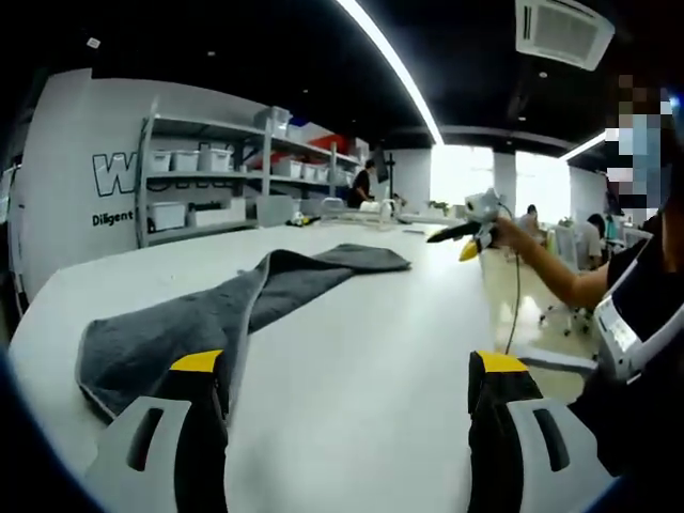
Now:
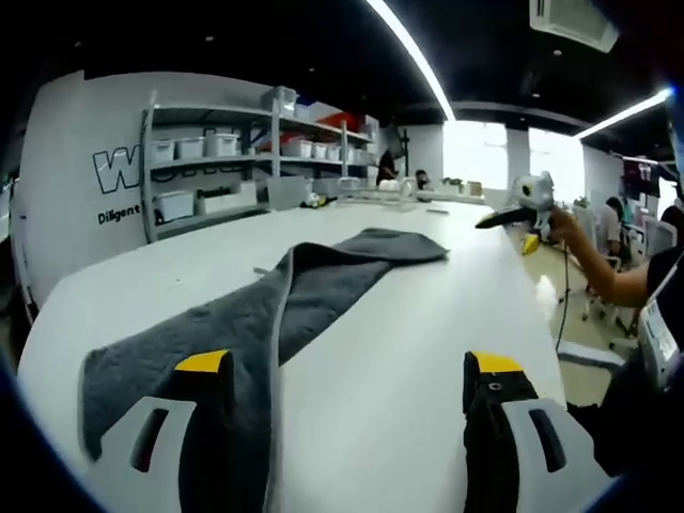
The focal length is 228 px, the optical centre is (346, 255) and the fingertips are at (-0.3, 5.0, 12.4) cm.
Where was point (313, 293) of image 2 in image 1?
[283, 287]
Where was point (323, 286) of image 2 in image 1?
[292, 283]
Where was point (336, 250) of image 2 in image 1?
[307, 257]
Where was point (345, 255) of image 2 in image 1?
[314, 261]
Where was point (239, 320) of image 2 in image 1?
[221, 299]
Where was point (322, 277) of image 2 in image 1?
[293, 277]
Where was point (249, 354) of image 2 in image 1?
[225, 323]
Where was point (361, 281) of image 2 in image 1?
[324, 281]
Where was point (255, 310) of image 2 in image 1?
[234, 294]
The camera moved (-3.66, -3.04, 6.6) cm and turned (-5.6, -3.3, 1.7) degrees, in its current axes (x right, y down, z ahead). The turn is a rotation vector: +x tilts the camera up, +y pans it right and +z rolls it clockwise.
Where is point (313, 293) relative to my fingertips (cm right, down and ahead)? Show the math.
In image 1: (283, 287)
Lens distortion: small
Without the rotation = (283, 287) rotated by (5.6, 3.3, -1.7) degrees = (298, 266)
Shift in y = 266 - 293 = -27 px
Pixels from centre = 266 - 255 = 11 px
Depth = (focal length * move down - pixels from centre * move ahead) / shift = (228 * (-3.04) - 11 * 6.6) / (-27) = (-693.12 - 72.6) / (-27) = -765.72 / (-27) = 28.4 cm
Right of the camera = (x - centre x) * depth / focal length = (313 - 346) * 28.4 / 228 = -4.1 cm
Down from the camera = (y - centre y) * depth / focal length = (293 - 255) * 28.4 / 228 = 4.7 cm
Offset = (right, down, depth) - fingertips = (-4.1, 4.7, 28.4) - (-0.3, 5.0, 12.4) = (-3.8, -0.3, 16.0) cm
If I closed now, would that point be between the fingertips? no
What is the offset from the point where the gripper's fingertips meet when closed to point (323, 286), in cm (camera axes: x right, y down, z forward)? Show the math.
In image 1: (292, 283)
Lens distortion: small
Without the rotation = (292, 283) rotated by (5.6, 3.3, -1.7) degrees = (307, 262)
Shift in y = 262 - 286 = -24 px
Pixels from centre = 262 - 255 = 7 px
Depth = (focal length * move down - pixels from centre * move ahead) / shift = (228 * (-3.04) - 7 * 6.6) / (-24) = (-693.12 - 46.2) / (-24) = -739.32 / (-24) = 30.8 cm
Right of the camera = (x - centre x) * depth / focal length = (323 - 346) * 30.8 / 228 = -3.1 cm
Down from the camera = (y - centre y) * depth / focal length = (286 - 255) * 30.8 / 228 = 4.2 cm
Offset = (right, down, depth) - fingertips = (-3.1, 4.2, 30.8) - (-0.3, 5.0, 12.4) = (-2.8, -0.8, 18.4) cm
If I closed now, would that point be between the fingertips? no
